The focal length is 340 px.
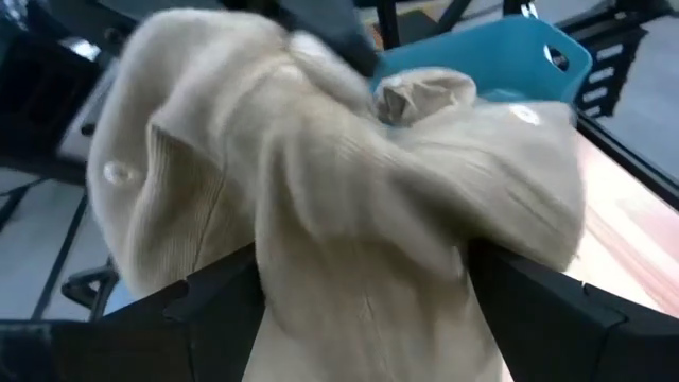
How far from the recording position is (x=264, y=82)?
0.08 meters

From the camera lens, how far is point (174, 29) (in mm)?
80

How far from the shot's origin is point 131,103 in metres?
0.09

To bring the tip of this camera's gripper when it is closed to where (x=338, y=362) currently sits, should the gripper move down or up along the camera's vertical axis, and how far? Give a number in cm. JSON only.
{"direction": "down", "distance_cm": 2.9}

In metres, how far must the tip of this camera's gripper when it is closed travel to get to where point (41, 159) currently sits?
0.12

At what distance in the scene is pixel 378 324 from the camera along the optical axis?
9.5 centimetres

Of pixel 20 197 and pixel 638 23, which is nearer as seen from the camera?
pixel 638 23

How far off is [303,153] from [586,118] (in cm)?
56.7

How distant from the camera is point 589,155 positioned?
461mm

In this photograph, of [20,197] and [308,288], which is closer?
[308,288]

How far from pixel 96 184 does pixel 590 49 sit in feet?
2.54

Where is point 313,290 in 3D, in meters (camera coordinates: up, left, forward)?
(-0.025, 0.008, 0.090)

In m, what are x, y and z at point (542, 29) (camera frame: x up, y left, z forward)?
(0.236, -0.285, 0.485)

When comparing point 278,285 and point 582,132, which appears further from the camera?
point 582,132

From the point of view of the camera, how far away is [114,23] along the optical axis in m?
0.10

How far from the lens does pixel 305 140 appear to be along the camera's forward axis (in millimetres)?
76

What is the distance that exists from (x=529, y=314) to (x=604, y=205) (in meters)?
0.43

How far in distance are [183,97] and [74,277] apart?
0.57 metres

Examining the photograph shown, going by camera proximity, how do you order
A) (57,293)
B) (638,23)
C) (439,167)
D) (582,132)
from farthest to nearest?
1. (57,293)
2. (638,23)
3. (582,132)
4. (439,167)

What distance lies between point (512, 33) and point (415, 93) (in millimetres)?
218

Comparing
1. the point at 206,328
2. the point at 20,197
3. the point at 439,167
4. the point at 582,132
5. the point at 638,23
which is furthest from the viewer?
the point at 20,197

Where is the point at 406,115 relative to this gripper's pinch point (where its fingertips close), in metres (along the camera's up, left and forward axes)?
(0.123, -0.074, 0.339)

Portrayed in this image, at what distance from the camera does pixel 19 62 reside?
10.9 cm

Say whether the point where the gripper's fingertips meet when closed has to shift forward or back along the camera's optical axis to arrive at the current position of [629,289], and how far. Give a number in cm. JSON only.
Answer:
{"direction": "forward", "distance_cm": 23.1}

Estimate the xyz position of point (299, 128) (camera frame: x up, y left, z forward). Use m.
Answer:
(0.014, 0.009, 0.075)

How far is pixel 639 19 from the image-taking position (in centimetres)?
59.2

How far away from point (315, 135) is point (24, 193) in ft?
11.09
